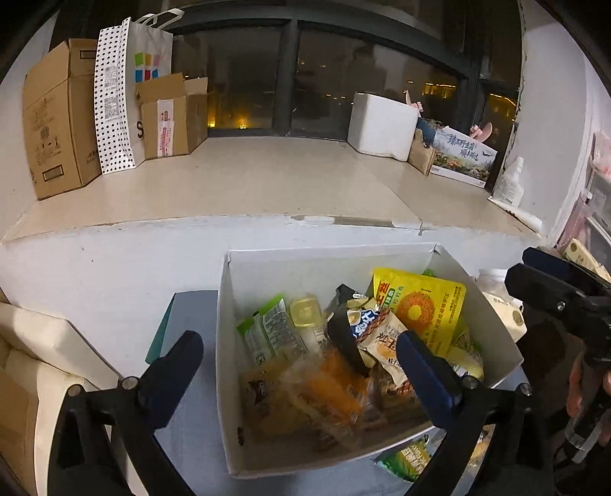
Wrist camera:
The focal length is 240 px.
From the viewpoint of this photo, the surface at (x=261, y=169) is 41.0 centimeters away.
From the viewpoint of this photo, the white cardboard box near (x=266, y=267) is 26.0 centimeters away.
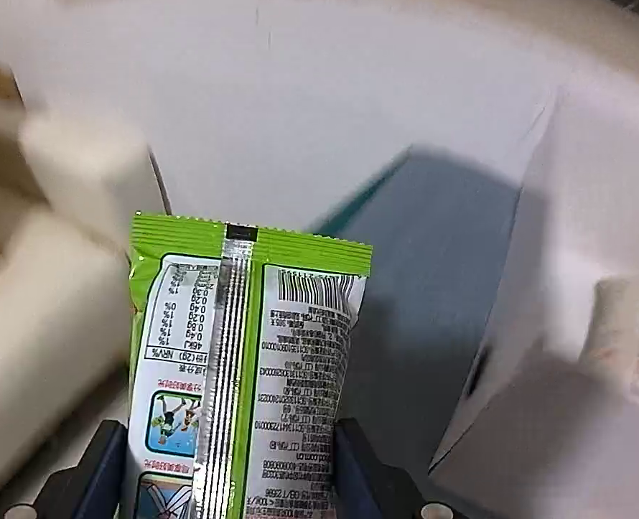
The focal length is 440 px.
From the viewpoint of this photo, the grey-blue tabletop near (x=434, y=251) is 28.5 centimeters away.
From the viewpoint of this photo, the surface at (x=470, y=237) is 29.6 centimeters away.
